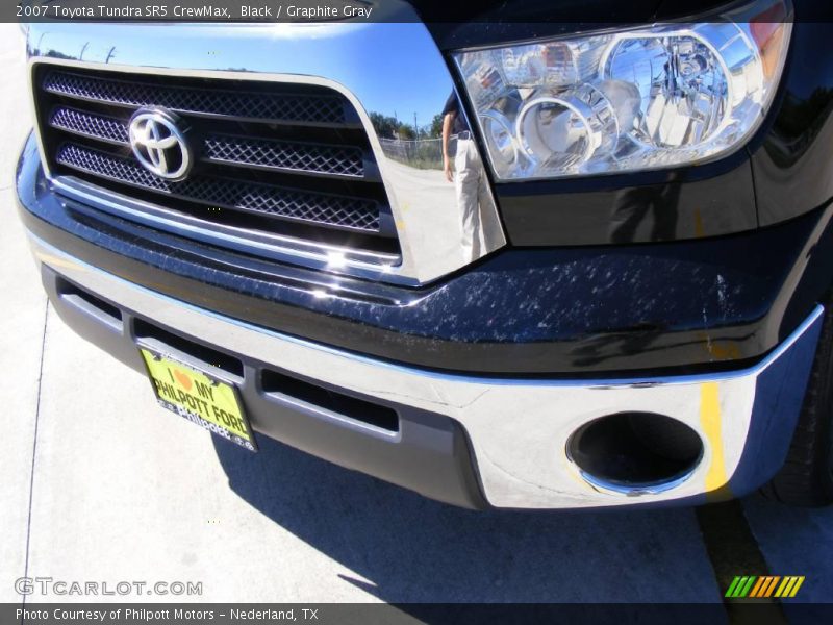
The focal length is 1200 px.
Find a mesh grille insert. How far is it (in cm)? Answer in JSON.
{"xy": [230, 154], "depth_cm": 252.6}
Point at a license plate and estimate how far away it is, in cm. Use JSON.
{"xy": [199, 398], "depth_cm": 278.3}
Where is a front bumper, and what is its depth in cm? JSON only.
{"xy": [461, 409], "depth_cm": 229.3}
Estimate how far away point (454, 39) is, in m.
2.168
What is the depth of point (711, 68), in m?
2.105
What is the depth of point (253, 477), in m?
3.408
